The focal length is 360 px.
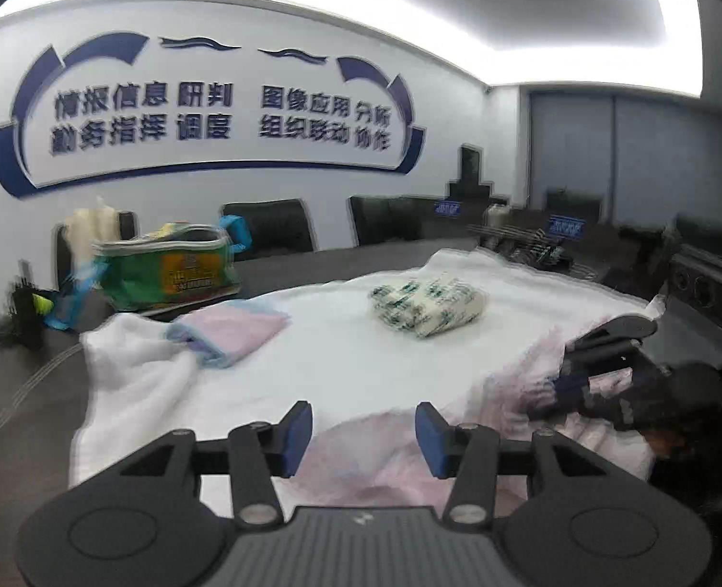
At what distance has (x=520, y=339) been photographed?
509mm

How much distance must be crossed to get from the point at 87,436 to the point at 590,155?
15.160 feet

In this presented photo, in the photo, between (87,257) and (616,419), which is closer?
(616,419)

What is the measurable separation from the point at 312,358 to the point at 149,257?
0.420 metres

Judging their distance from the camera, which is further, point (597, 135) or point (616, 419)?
point (597, 135)

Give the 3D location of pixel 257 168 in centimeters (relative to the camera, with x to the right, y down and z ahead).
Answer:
(-81.2, -99.7, 262.4)

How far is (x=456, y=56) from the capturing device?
3368mm

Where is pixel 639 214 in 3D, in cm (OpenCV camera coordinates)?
(310.6, -97.9, 304.0)

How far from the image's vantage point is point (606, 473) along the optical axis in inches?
2.46

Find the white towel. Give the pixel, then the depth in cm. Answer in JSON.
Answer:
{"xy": [346, 357], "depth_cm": 45.4}

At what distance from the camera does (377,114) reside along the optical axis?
3166mm

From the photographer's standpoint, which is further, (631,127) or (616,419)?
(631,127)

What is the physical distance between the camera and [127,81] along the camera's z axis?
1762 mm

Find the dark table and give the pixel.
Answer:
(39, 362)

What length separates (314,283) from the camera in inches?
30.89

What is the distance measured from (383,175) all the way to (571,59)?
8.957 ft

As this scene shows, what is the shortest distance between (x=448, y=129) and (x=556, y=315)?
3.787 metres

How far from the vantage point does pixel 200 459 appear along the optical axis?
0.083 m

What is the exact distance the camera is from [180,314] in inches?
23.84
